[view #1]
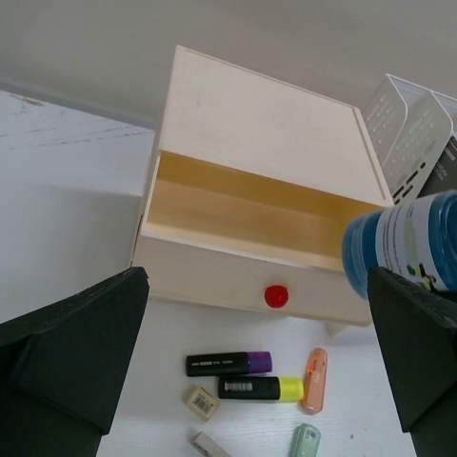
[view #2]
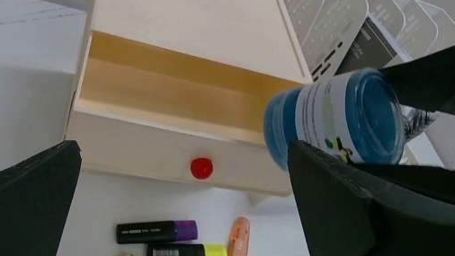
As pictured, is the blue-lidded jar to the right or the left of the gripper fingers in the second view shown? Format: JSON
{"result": "right"}

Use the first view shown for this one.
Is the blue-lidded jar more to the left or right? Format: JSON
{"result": "right"}

